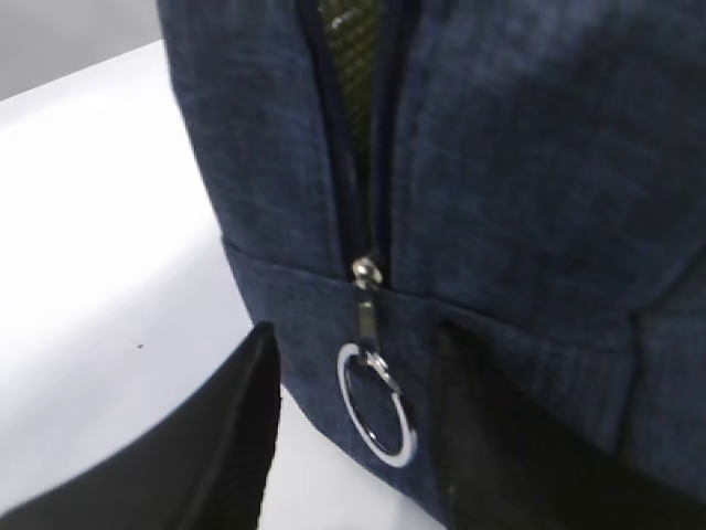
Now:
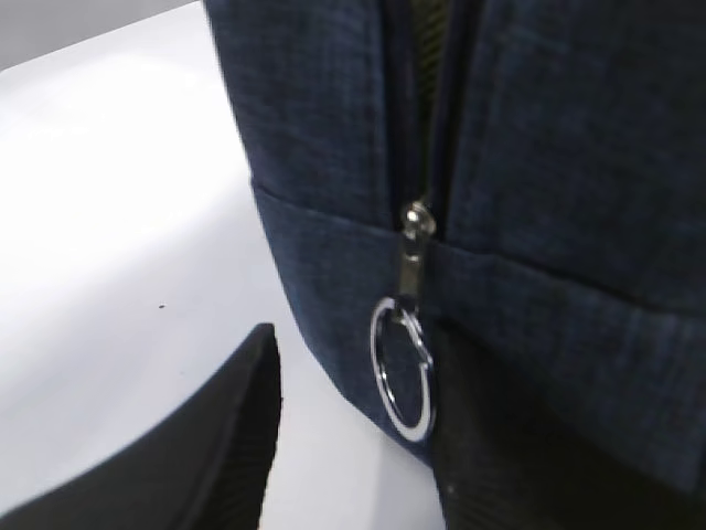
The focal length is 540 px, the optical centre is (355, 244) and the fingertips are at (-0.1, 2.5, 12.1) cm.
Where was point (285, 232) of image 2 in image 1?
[253, 283]
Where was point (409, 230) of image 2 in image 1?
[360, 280]
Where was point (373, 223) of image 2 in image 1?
[329, 275]
